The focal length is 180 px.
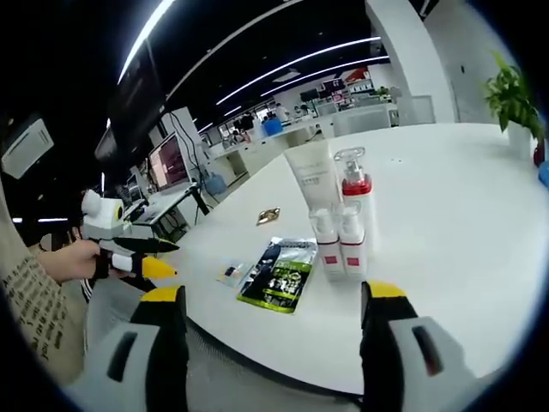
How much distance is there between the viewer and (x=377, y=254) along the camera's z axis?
0.795 ft

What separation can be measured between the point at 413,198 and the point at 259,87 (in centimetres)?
578.6

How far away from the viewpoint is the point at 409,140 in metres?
0.572

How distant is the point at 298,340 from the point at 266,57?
178.55 inches

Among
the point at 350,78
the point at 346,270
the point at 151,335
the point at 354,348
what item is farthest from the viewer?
the point at 350,78

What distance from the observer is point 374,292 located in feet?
0.277

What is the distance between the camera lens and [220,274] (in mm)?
354

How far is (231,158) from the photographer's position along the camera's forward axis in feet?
12.585

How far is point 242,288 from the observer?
29.5 centimetres

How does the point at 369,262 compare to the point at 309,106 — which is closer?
the point at 369,262

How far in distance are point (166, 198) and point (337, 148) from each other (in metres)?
0.829

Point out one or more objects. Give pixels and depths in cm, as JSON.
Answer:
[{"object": "sachets", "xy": [279, 273], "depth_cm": 29.3}, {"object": "bottles", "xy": [345, 219], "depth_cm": 18.0}]

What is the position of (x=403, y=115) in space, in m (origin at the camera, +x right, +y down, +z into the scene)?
(1.324, -0.911, 1.301)

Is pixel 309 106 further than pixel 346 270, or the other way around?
pixel 309 106

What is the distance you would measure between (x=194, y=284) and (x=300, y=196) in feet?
1.219

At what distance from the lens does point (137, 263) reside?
18.5cm

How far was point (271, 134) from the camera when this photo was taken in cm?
281.6

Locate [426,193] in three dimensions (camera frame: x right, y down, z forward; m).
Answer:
(0.340, -0.026, 0.291)
